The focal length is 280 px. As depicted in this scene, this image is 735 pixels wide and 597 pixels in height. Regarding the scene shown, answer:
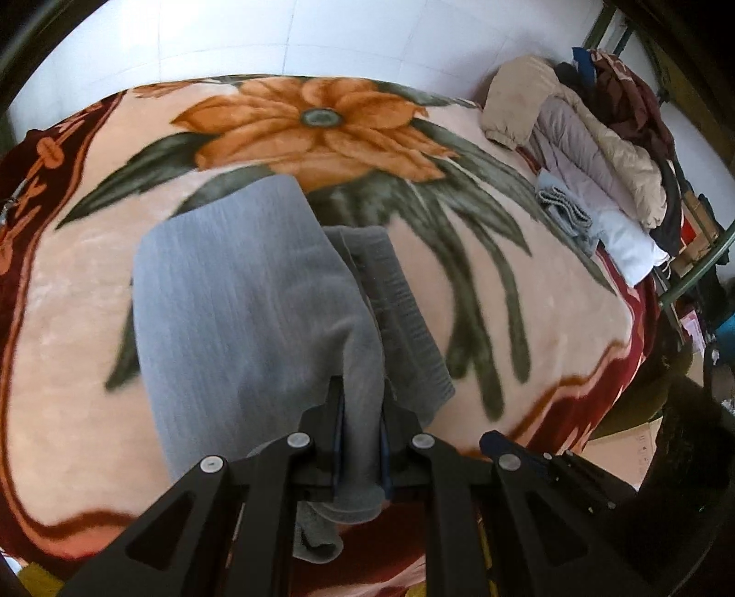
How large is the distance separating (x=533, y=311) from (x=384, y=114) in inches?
17.64

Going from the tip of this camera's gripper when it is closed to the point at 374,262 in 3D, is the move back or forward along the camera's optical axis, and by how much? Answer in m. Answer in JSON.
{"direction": "forward", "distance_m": 0.054}

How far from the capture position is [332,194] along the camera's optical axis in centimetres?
27.2

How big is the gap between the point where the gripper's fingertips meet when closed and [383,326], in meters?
0.056

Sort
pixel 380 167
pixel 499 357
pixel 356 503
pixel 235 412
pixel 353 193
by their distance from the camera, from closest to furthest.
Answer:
pixel 356 503 → pixel 235 412 → pixel 499 357 → pixel 353 193 → pixel 380 167

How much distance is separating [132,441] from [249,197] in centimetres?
18.1

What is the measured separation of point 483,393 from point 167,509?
235 millimetres

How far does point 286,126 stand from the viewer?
37.4cm

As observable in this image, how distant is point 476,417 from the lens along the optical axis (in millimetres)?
209

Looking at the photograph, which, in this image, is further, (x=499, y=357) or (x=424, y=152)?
(x=424, y=152)

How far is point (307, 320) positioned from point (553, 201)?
497mm

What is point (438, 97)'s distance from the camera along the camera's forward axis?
21.16 inches

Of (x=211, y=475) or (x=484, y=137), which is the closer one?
(x=211, y=475)

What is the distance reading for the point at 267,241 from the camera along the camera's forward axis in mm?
146

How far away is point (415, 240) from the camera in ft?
0.862

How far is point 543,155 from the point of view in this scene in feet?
1.756

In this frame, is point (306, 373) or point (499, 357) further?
point (499, 357)

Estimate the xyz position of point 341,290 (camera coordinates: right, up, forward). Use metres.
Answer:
(-0.007, 0.010, 0.130)

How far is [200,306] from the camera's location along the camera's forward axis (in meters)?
0.135

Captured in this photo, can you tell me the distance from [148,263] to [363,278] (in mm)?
144

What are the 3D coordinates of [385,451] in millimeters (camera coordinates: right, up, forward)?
(9, -42, 78)

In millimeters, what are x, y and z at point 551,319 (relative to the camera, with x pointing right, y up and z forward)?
(233, -7, 279)

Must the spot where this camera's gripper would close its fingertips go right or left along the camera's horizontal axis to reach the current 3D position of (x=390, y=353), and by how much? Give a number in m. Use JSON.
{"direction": "right", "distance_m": 0.022}

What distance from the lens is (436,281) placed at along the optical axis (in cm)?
24.4

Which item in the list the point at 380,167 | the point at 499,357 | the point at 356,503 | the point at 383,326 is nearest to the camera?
the point at 356,503

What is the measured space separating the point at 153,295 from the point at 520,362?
1.013 ft

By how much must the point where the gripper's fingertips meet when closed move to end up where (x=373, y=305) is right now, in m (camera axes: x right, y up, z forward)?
(0.011, 0.040, 0.047)
